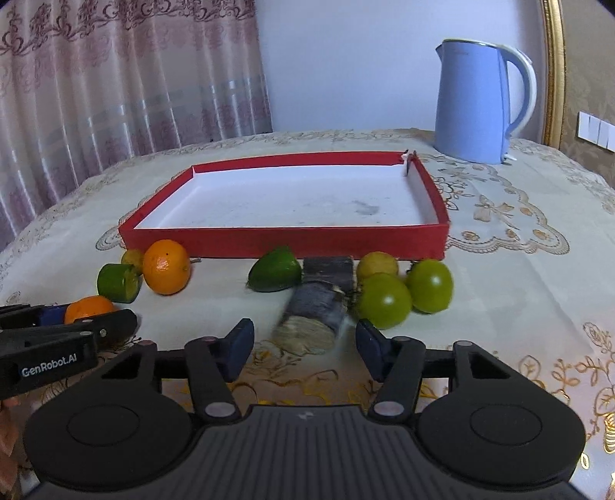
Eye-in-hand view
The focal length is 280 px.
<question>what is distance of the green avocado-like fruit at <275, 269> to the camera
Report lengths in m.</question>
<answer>0.198 metres</answer>
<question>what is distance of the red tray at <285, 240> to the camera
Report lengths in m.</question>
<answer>0.226 metres</answer>
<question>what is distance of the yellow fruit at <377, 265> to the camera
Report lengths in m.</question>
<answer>0.186 metres</answer>
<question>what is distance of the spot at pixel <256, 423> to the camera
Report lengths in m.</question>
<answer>0.051 metres</answer>
